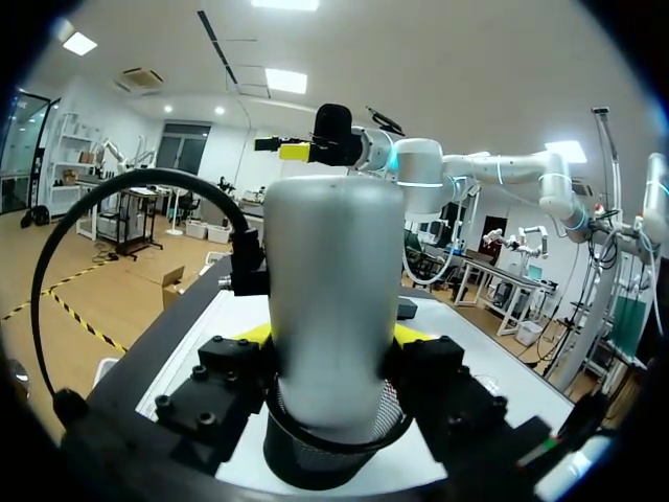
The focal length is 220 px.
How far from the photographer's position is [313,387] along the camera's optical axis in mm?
78

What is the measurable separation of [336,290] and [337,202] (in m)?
0.028

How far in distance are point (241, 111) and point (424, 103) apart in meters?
3.451

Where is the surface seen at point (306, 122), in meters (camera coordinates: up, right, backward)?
(2.436, -0.550, -3.933)

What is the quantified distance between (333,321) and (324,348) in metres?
0.012

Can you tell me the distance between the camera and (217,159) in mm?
4461

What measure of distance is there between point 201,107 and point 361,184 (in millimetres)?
5208

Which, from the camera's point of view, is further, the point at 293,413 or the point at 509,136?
the point at 509,136

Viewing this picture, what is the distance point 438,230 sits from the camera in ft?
16.355

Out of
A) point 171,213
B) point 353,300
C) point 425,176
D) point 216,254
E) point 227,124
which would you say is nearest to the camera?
point 353,300

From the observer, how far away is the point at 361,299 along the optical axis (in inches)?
2.88

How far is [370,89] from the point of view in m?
2.390

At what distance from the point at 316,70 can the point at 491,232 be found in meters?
3.504

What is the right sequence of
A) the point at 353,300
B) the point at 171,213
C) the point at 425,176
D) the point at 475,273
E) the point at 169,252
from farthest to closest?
the point at 475,273 → the point at 171,213 → the point at 169,252 → the point at 425,176 → the point at 353,300

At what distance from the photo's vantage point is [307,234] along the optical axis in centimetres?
6.9

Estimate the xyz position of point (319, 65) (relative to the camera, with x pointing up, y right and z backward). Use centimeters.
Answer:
(217.3, -18.0, -202.6)

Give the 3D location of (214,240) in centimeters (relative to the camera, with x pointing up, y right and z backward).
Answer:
(7.2, -198.9, -330.2)

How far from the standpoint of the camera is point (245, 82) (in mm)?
2532

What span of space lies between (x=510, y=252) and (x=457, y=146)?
336.2cm

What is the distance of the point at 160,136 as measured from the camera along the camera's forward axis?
3965mm

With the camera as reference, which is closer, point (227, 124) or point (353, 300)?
point (353, 300)

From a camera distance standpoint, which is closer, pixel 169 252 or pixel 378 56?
pixel 378 56

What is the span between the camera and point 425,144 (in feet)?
1.237
